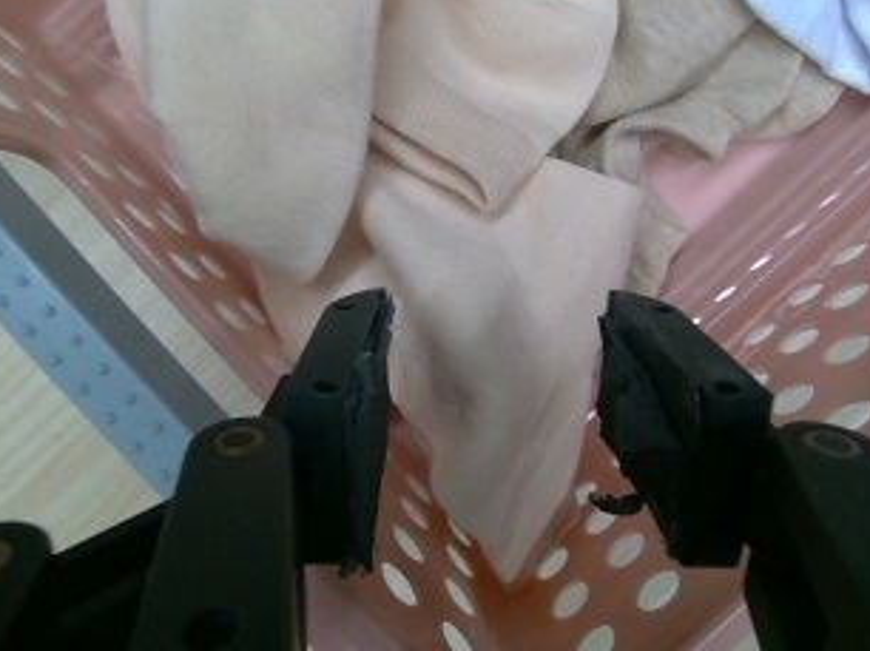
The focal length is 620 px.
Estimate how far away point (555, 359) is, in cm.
12.6
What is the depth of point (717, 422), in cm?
7.1
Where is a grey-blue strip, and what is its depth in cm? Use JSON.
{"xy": [24, 280], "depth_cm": 9.2}
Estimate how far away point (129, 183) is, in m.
0.147
